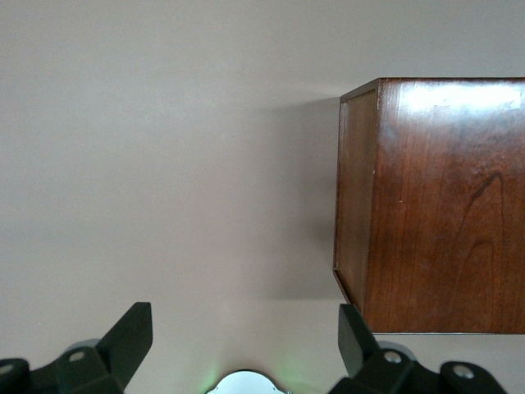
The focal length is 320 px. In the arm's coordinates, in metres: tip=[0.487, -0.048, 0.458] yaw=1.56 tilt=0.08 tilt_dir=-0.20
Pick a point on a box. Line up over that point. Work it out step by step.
Box: at (434, 197)
Where the gripper would land: (263, 192)
Gap right in the picture ≈ 0.224 m
Gap up in the picture ≈ 0.020 m
Picture right, in the arm's axes = (cos(yaw), sin(yaw)) = (cos(1.56), sin(1.56)) = (0.011, 1.000)
Picture up, in the arm's axes = (-sin(yaw), cos(yaw)) = (-1.000, 0.011)
Move = gap right * picture right + gap up * picture up = 0.224 * (0.011, 1.000) + 0.020 * (-1.000, 0.011) = (-0.018, 0.224) m
Target = tip + move = (0.487, -0.048) + (-0.018, 0.224) = (0.469, 0.176) m
Length of the move = sqrt((-0.018)^2 + 0.224^2) = 0.225 m
Lined up before moving (within 0.02 m)? 0.225 >= 0.02, so no
